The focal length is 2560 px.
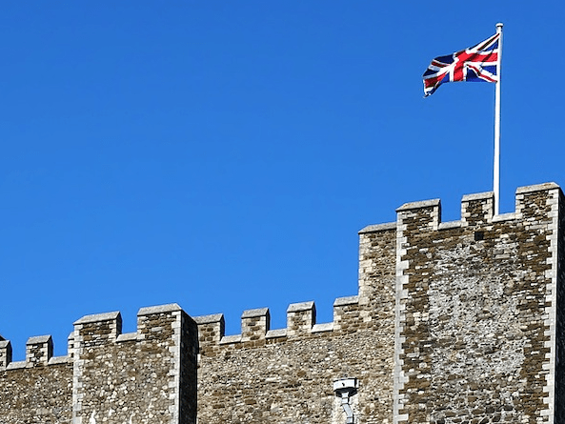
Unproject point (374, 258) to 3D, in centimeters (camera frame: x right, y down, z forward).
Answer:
(268, 135, 7425)

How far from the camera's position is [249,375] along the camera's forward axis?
7425 cm

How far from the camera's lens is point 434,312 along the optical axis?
236ft

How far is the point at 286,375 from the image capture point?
73.9 metres

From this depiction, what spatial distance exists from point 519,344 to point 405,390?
3.48 m

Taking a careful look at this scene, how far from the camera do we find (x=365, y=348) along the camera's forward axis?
7319 centimetres

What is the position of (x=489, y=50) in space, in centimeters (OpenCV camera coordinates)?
(608, -473, 7532)

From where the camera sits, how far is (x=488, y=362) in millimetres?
70635

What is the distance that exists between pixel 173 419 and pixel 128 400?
1759 mm

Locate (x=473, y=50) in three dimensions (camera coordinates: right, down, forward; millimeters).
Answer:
(5609, -4767, 75447)

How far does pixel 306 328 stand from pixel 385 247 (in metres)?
3.28

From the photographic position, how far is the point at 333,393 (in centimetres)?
7307

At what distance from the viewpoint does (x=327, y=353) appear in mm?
73627

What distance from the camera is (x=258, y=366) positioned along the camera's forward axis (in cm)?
7431

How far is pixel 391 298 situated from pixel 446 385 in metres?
3.77

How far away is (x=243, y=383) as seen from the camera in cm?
7419

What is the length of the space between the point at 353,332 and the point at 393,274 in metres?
2.02

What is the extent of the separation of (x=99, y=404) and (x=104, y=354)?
1592mm
